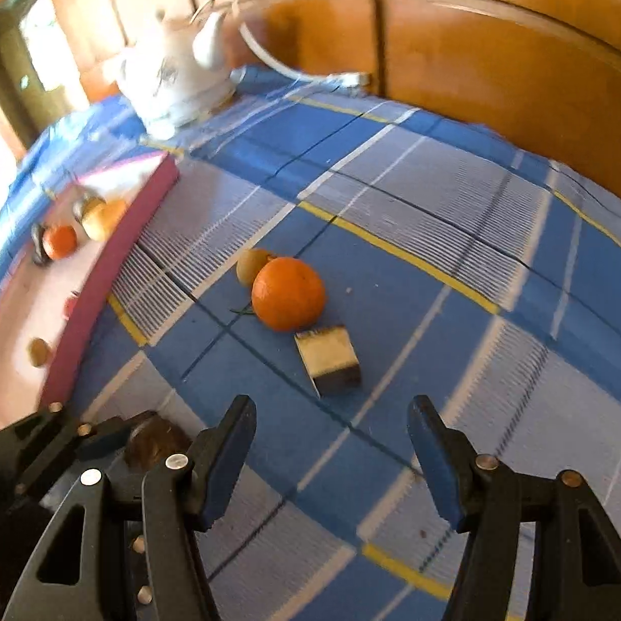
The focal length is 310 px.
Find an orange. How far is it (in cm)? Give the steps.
Position in the image: (288, 295)
Opposite edges: (251, 294), (325, 294)
Apparent span = 325 - 251 = 74 px
Actual span ~ 4.0 cm
Depth = focal length * actual span / apparent span = 310 * 4.0 / 74 = 16.8 cm
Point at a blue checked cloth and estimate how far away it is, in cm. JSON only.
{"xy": [490, 282], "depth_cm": 18.6}
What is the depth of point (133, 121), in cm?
39.3
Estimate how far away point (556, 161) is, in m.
0.246
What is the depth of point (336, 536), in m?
0.126
